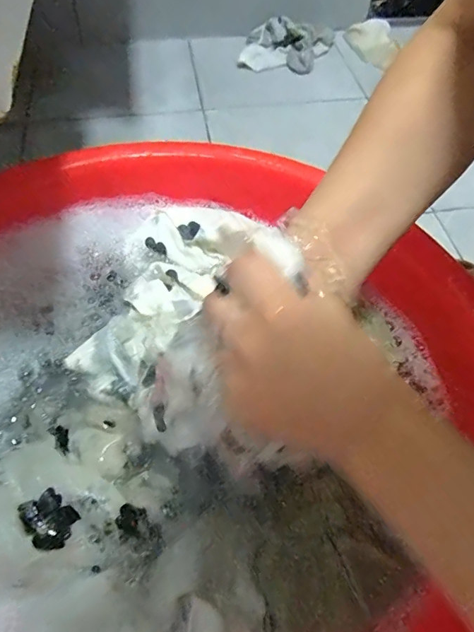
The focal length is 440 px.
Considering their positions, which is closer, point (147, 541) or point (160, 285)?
point (147, 541)

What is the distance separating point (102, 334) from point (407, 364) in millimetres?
254

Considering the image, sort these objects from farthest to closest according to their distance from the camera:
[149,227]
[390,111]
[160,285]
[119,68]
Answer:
[119,68] → [149,227] → [160,285] → [390,111]

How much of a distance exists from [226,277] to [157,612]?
207 mm

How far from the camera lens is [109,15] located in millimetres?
759

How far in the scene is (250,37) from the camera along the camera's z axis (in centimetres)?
88.4

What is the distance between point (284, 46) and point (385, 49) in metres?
0.19

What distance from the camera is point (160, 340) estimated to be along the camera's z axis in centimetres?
31.9

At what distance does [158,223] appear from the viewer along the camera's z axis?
43.4cm

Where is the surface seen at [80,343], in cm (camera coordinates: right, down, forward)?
(-13.0, 2.3, 36.5)

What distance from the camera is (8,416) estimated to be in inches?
12.63

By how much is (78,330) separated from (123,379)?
2.45 inches

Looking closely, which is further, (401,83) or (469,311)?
(469,311)

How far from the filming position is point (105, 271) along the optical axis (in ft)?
1.35

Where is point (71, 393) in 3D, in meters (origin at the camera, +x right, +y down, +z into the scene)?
(-0.129, 0.061, 0.342)

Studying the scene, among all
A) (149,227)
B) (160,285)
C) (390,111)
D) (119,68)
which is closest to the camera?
(390,111)

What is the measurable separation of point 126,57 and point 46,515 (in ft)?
2.78

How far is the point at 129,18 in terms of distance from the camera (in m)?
0.80

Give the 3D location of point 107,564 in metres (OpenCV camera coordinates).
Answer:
(-0.081, 0.155, 0.273)

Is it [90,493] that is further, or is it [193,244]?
[193,244]

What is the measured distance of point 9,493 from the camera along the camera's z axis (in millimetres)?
275

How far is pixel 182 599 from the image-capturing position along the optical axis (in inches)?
10.64

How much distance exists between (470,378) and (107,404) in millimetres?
305
